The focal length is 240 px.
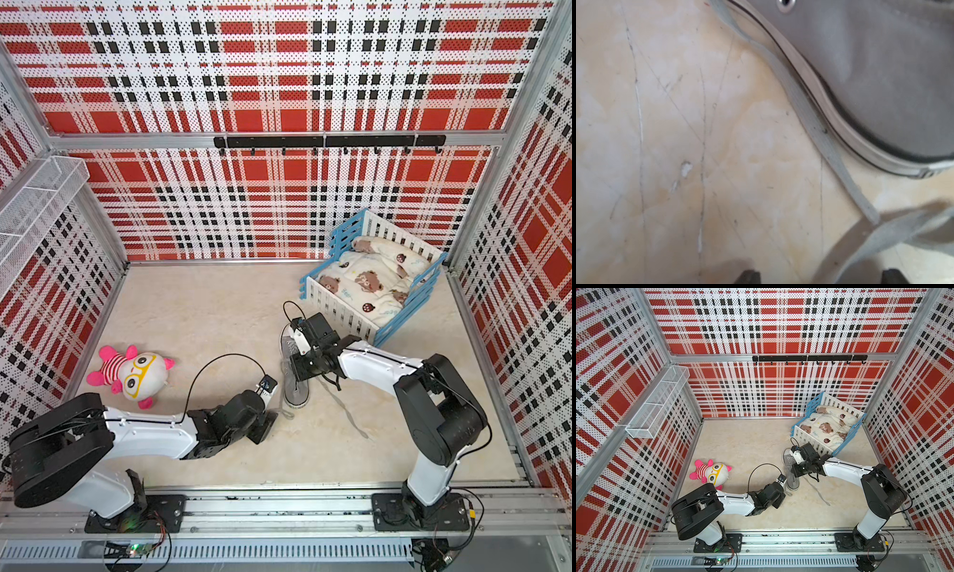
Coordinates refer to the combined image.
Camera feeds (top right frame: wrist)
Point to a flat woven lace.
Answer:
[857, 251]

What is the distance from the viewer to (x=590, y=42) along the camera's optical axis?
0.162m

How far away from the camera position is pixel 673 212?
0.121 meters

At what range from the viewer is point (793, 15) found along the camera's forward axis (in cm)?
9.1

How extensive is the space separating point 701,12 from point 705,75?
0.127 feet

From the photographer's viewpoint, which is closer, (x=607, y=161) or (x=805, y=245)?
(x=805, y=245)

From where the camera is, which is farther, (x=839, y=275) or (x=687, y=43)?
(x=687, y=43)

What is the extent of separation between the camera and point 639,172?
0.431 ft

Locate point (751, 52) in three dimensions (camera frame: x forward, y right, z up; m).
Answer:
(0.136, -0.006, 0.046)

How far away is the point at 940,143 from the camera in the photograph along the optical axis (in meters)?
0.063

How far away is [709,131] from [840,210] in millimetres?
74

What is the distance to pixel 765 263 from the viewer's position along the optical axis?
0.342ft

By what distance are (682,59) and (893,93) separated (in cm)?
11.6

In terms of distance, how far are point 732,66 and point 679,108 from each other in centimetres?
3.4

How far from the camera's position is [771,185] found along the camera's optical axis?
113 millimetres

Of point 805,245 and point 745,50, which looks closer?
point 805,245

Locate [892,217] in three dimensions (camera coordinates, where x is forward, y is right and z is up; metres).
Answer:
(0.095, 0.056, -0.031)

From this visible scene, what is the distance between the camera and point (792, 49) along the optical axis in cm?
10.8
